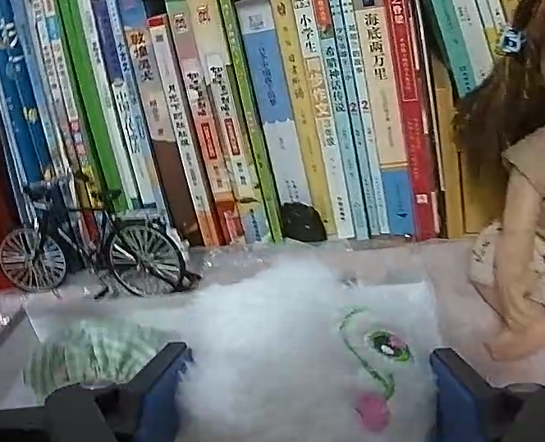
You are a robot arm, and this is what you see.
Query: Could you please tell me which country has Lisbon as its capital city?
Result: Portugal
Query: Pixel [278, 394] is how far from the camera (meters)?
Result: 0.12 m
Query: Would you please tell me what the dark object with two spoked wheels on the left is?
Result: It is a small model bicycle.
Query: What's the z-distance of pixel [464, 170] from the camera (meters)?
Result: 0.45 m
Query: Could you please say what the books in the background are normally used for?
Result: They are normally used for reading.
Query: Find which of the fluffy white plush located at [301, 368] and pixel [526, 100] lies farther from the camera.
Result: Pixel [526, 100]
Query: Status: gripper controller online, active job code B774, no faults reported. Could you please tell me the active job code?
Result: B774
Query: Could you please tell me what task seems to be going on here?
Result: The gripper seems to be grasping or handling a fluffy white toy.
